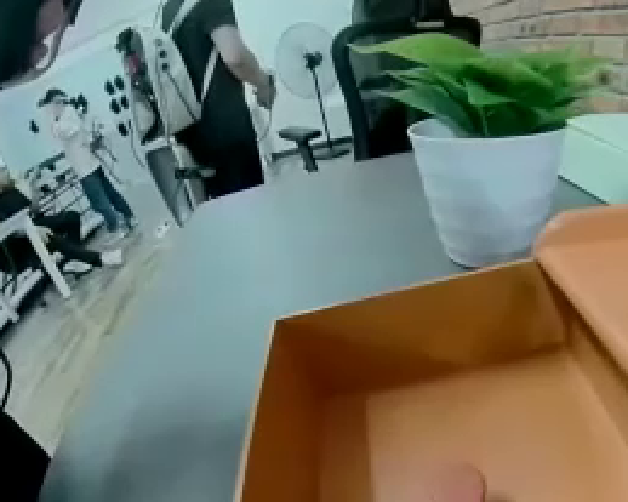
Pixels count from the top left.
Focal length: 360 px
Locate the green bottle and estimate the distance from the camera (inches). Not in view.
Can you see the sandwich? Nope.
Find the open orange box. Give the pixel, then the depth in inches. (398, 335), 6.5 inches
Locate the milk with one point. No milk in this image.
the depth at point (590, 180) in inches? 12.7
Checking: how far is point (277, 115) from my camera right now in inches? 172.4
